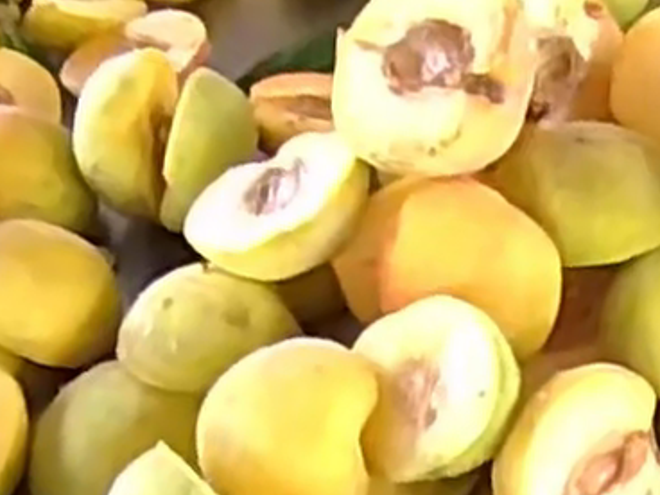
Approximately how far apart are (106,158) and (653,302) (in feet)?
0.688

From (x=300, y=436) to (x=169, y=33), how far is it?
266mm

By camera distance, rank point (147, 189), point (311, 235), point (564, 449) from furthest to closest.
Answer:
point (147, 189), point (311, 235), point (564, 449)

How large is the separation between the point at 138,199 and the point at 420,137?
0.133m

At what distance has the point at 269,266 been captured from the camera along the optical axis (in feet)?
1.358

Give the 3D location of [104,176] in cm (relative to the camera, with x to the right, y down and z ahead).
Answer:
(-8.0, -2.5, 48.2)

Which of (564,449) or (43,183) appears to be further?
(43,183)

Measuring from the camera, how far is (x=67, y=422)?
1.359 ft

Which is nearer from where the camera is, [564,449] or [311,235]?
[564,449]

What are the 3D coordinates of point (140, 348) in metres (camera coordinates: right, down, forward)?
(-0.059, 0.033, 0.413)

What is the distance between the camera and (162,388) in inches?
15.93

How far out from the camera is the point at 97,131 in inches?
18.82

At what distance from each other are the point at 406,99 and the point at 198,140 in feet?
0.322

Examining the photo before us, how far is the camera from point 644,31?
1.489 ft

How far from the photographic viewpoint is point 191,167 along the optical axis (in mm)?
473

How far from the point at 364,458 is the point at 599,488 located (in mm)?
68

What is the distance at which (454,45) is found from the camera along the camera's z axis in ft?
1.310

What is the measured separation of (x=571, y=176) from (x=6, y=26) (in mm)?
301

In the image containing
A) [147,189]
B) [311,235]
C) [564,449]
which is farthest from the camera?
[147,189]

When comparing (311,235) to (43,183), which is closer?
(311,235)

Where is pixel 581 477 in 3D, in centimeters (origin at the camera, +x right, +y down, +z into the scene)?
(7.2, 6.6, 35.5)

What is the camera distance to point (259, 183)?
437 mm

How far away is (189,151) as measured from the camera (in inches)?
18.58
